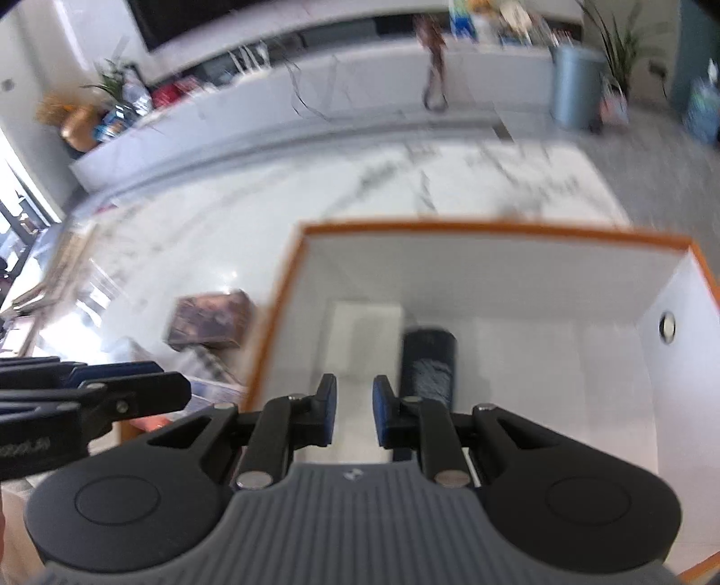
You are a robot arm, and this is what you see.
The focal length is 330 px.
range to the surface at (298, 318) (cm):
21.2
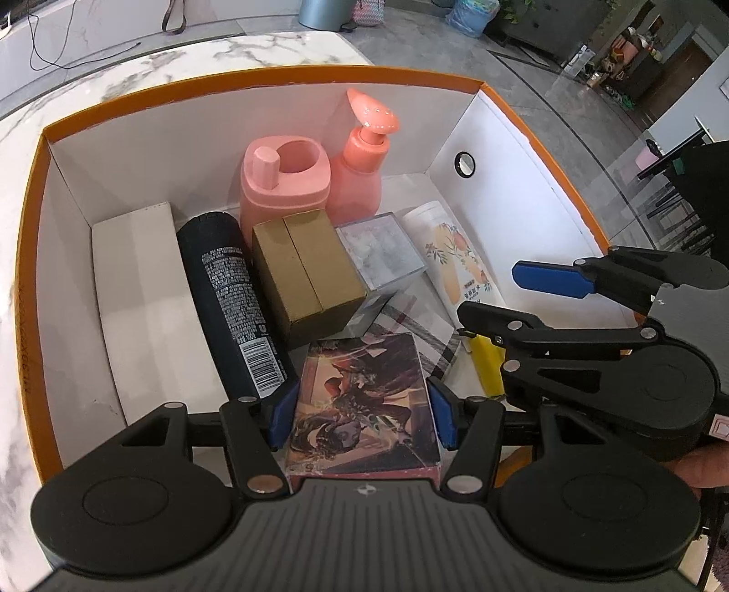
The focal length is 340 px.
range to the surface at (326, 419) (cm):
12.8
